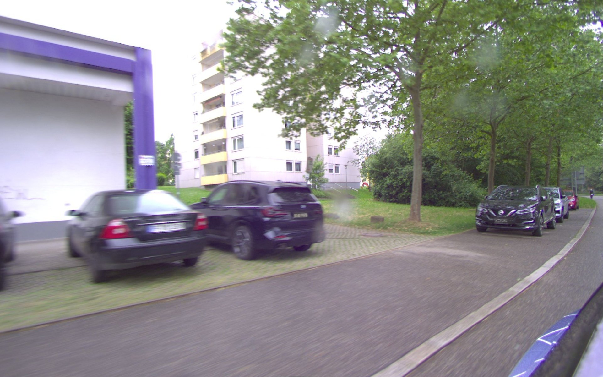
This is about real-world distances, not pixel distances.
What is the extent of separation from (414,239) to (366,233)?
6.30 feet

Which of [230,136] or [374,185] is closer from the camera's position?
[374,185]

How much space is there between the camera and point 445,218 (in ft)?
44.1

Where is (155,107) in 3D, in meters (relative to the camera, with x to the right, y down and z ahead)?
(-4.63, -2.43, 10.14)

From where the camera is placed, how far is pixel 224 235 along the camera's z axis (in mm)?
7332

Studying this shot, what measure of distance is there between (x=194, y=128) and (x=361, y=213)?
3573 cm

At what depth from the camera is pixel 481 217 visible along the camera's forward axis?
10.3 metres

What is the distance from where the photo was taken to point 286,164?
38.9m

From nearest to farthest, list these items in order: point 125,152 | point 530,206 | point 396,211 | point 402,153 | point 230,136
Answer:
point 530,206 → point 125,152 → point 396,211 → point 402,153 → point 230,136

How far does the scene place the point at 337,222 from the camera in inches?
522

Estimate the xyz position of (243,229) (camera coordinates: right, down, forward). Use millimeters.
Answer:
(-1152, 905, 6627)

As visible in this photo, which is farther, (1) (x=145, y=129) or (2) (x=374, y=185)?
(2) (x=374, y=185)

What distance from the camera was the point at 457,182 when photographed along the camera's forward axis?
26.5 metres

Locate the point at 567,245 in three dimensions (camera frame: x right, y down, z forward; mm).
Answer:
(6978, 1499, 8062)

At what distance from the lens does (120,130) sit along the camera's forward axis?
37.5 feet

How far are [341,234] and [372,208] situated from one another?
8.90 m

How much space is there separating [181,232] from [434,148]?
73.7 feet

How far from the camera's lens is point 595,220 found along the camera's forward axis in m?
14.5

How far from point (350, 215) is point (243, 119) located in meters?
23.8

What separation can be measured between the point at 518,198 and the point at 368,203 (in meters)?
12.2

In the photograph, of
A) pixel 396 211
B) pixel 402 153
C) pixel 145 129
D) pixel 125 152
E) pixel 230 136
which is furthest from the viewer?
pixel 230 136

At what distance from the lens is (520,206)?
31.8 ft

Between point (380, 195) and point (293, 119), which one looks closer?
point (293, 119)
